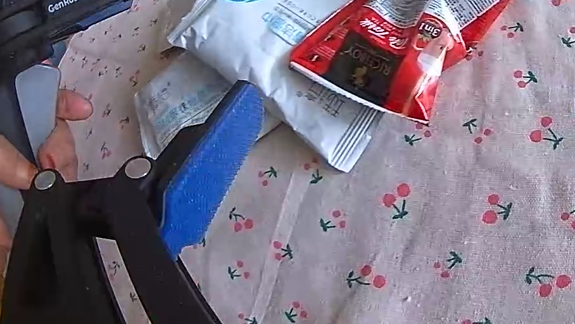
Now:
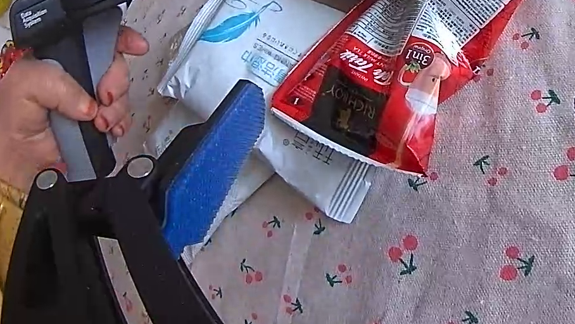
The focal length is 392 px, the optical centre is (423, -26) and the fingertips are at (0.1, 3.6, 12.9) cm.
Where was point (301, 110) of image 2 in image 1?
[319, 66]
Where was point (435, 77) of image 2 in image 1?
[442, 46]
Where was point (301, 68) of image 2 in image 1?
[319, 31]
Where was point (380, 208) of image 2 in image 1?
[377, 160]
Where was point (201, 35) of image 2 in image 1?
out of view
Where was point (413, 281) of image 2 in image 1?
[404, 225]
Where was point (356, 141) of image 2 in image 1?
[368, 94]
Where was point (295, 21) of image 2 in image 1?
out of view
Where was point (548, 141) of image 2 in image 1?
[526, 110]
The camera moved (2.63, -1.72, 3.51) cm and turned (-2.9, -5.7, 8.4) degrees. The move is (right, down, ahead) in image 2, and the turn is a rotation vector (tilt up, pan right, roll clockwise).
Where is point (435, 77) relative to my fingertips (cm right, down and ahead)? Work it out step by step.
Match in image 1: (442, 46)
Lens distortion: small
With the camera's turn undone = (442, 46) rotated by (2.9, 5.7, -8.4) degrees = (490, 20)
Shift in y = 20 - 77 = -57 px
Pixels from centre = 20 - (-26) = 46 px
Depth = (focal length * move down - pixels from centre * move ahead) / shift = (392 * (-1.72) - 46 * 3.51) / (-57) = (-674.24 - 161.46) / (-57) = -835.7 / (-57) = 14.7 cm
Right of the camera = (x - centre x) * depth / focal length = (435 - 423) * 14.7 / 392 = 0.4 cm
Down from the camera = (y - centre y) * depth / focal length = (77 - (-26)) * 14.7 / 392 = 3.9 cm
From the fingertips = (right, down, depth) - fingertips = (0.4, 3.9, 14.7) - (0.1, 3.6, 12.9) = (0.3, 0.3, 1.8) cm
Between the fingers? no
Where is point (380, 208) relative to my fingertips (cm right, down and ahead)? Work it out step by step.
Match in image 1: (377, 160)
Lens distortion: too large to triangulate
Estimated depth ~ 14.4 cm
Right of the camera ~ -1.8 cm
Down from the camera ~ 9.9 cm
From the fingertips = (right, down, depth) - fingertips = (-1.8, 9.9, 14.4) - (0.1, 3.6, 12.9) = (-1.9, 6.3, 1.5) cm
Between the fingers? no
